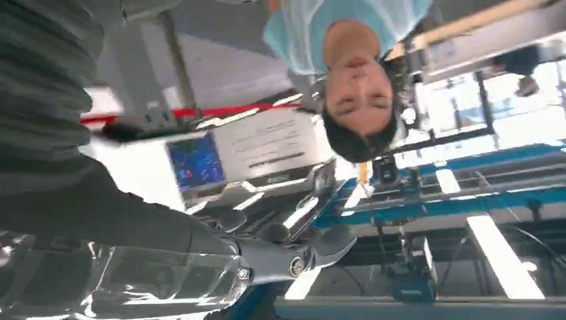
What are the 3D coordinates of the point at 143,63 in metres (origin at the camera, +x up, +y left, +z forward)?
(0.464, 0.660, 1.349)

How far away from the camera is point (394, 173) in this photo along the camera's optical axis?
1861 mm

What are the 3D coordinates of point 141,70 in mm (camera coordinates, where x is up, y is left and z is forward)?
(429, 660, 1338)

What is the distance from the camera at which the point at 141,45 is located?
53.68 inches

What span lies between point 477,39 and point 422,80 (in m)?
0.698

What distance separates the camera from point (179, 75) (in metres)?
1.867

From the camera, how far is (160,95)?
138.7 cm

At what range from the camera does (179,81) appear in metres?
1.869

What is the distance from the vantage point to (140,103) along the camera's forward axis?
1.303 meters

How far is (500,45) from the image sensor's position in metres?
1.942

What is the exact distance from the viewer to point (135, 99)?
4.231ft

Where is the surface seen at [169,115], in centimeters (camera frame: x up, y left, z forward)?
(23.1, 55.7, 140.4)

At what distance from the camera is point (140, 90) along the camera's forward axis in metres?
1.317
